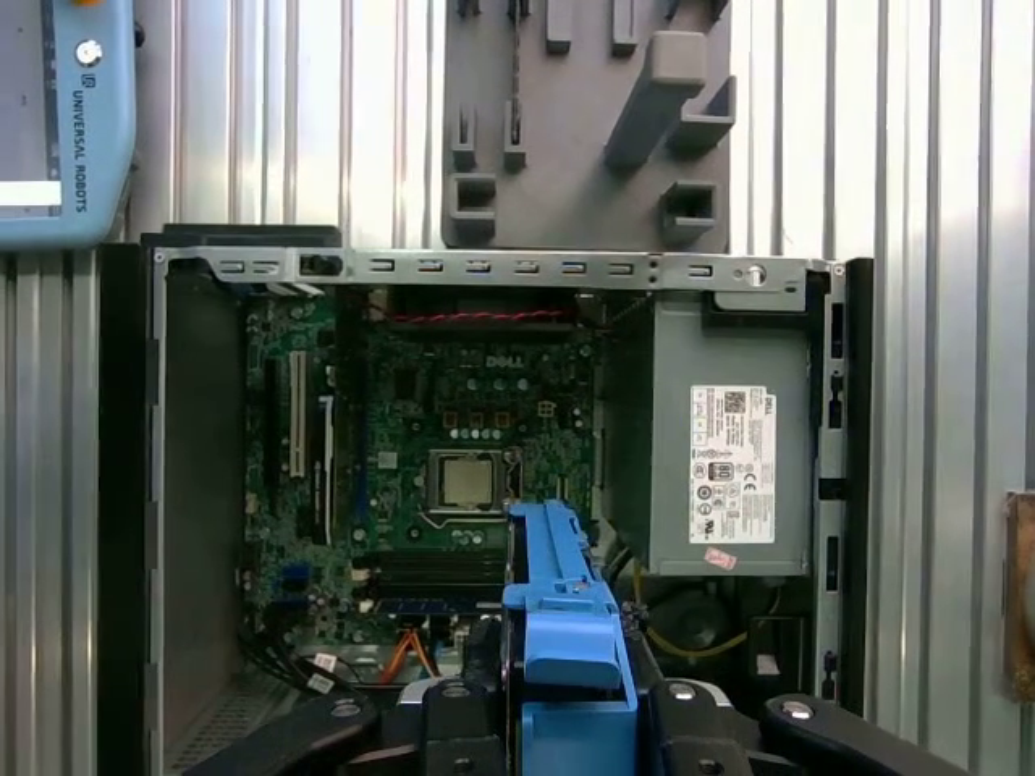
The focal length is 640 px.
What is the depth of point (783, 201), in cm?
47.1
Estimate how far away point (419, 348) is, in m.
0.45
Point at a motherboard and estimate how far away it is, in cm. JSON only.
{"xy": [397, 435], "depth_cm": 44.9}
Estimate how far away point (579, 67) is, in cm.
45.4
